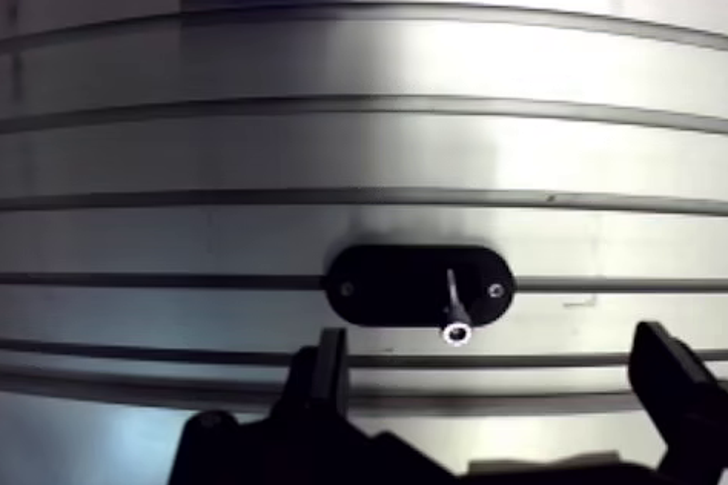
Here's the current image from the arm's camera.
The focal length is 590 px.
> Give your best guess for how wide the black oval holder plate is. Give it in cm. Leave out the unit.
4.5
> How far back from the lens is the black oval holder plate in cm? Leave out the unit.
32.0
